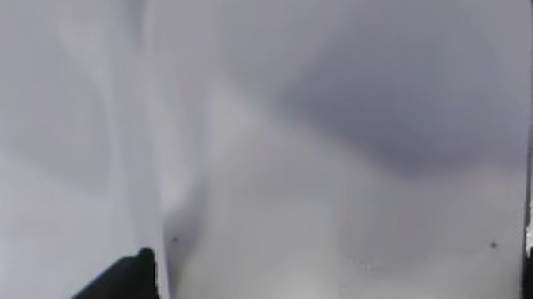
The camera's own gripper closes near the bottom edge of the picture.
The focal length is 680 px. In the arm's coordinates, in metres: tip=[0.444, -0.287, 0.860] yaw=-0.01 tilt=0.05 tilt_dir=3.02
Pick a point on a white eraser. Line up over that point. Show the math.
White eraser: at (339, 208)
Where the gripper would land: (335, 297)
Offset right in the image ≈ 0.001 m
Offset up in the image ≈ 0.018 m
Image right, in the arm's axes = (cos(yaw), sin(yaw)) = (cos(-0.01), sin(-0.01)) = (1.000, -0.010)
Image up, in the arm's axes = (-sin(yaw), cos(yaw)) = (0.010, 1.000)
Move = offset right * image right + offset up * image up = 0.001 * (1.000, -0.010) + 0.018 * (0.010, 1.000) = (0.001, 0.018) m
Target = tip + move = (0.444, -0.287) + (0.001, 0.018) = (0.445, -0.269) m
Length of the move = sqrt(0.001^2 + 0.018^2) = 0.018 m
Lined up to begin with (within 0.02 m)? 0.018 < 0.02, so yes
